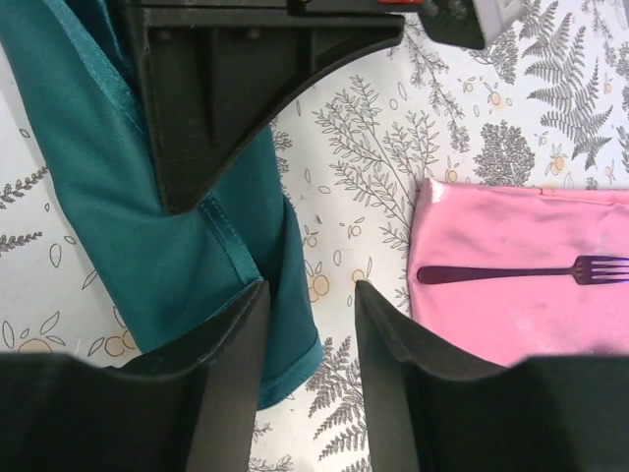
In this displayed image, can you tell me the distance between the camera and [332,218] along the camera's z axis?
21.6 cm

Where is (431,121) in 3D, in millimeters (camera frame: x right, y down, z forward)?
(75, -76, 248)

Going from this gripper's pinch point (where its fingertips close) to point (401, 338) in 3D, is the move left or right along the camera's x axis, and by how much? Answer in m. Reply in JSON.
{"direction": "right", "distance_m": 0.021}

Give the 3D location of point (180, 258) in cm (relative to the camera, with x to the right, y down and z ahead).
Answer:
(-5.8, 0.8, 16.5)

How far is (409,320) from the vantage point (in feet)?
0.334

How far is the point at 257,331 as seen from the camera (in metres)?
0.115

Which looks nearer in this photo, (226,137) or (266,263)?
(226,137)

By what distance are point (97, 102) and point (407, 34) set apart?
0.614 feet

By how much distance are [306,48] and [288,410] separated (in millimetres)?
172

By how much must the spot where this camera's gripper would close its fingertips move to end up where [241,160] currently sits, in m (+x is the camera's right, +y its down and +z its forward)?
(-0.031, -0.054, 0.020)

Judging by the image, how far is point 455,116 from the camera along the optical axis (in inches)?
10.09

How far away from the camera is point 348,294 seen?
0.721 ft

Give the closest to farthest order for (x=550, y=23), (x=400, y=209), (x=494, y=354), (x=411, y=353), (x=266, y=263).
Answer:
(x=411, y=353), (x=266, y=263), (x=400, y=209), (x=494, y=354), (x=550, y=23)

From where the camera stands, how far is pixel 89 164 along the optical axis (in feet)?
0.493

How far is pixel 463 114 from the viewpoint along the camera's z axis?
259 millimetres

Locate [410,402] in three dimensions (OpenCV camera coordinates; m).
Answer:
(0.015, 0.026, 0.061)

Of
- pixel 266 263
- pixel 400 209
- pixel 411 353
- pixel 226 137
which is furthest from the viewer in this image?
pixel 400 209

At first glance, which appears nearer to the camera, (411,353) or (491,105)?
(411,353)

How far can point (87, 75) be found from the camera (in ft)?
0.455

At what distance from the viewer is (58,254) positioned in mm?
161

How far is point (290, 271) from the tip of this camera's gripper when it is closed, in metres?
0.027

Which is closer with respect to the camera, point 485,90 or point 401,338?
point 401,338

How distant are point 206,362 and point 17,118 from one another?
0.491 ft

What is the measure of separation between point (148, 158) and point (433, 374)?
13.4cm

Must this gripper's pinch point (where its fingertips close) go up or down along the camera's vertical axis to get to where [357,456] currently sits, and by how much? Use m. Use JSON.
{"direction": "down", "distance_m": 0.105}

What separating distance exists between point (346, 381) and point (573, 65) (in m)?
0.310

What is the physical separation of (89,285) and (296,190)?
10.7 cm
